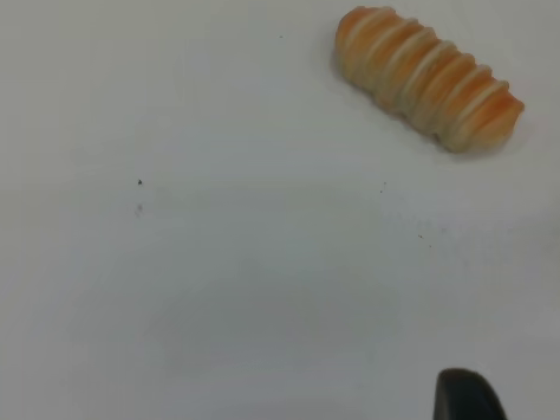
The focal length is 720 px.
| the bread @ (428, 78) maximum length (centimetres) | 15 |
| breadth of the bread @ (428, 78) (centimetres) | 6 |
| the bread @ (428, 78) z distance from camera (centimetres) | 49 |
